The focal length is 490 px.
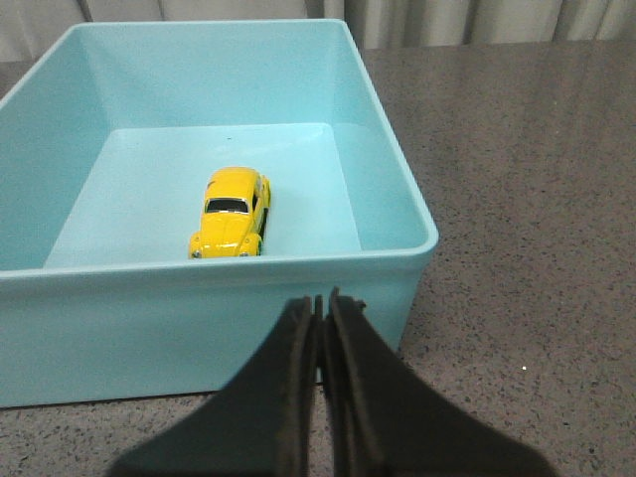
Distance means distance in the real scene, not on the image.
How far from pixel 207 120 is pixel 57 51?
0.144 metres

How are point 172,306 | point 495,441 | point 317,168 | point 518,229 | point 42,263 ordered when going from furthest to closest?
point 317,168 > point 518,229 > point 42,263 > point 172,306 > point 495,441

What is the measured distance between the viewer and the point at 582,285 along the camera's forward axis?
0.326m

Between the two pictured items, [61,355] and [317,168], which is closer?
[61,355]

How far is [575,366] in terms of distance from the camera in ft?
0.910

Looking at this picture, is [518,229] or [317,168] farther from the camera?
[317,168]

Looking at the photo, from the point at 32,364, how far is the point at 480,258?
277 millimetres

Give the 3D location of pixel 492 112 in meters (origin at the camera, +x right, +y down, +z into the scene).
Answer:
(0.187, -0.112, 0.529)

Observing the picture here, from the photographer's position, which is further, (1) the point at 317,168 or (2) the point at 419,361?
(1) the point at 317,168

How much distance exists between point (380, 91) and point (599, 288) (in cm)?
33.6

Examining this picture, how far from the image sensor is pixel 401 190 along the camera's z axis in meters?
0.248

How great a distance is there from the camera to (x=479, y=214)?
1.273 feet

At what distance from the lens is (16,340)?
0.700ft

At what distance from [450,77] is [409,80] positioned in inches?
2.13

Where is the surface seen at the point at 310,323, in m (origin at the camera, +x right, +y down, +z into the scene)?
(-0.002, 0.024, 0.108)

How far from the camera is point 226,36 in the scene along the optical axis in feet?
1.438

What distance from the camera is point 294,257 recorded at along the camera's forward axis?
196 millimetres

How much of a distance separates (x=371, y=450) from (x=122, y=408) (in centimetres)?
23.4

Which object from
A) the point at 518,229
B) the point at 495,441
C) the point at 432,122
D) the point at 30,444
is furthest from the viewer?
the point at 432,122

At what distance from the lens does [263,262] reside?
19.4 cm

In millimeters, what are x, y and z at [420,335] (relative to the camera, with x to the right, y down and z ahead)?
(61, 71, 294)

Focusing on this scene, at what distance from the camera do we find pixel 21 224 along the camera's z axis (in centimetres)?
30.9

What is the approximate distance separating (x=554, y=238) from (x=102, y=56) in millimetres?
407
